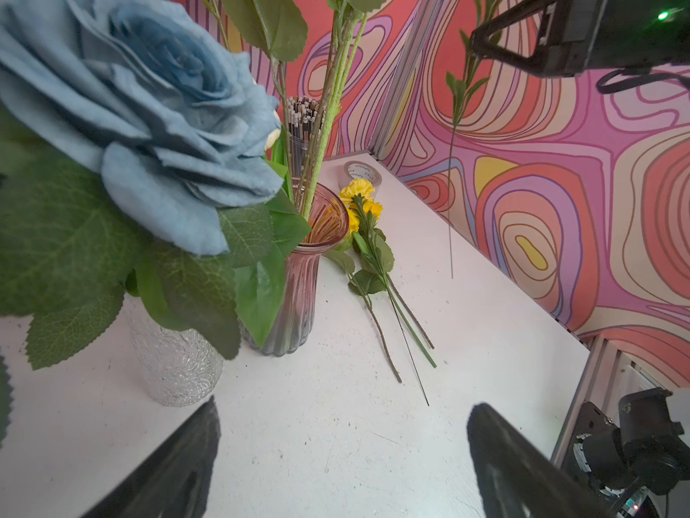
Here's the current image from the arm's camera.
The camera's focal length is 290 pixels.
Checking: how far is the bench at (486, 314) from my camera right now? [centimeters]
I'd estimate 58.0 centimeters.
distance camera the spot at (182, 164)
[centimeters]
I'd say 8.5 centimeters.
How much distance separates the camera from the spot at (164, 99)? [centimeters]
Maybe 8.2 centimeters.
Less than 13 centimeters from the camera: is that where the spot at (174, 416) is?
nope
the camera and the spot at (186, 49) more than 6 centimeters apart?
yep
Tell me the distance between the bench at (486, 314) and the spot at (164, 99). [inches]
About 24.3 inches, straight-line.
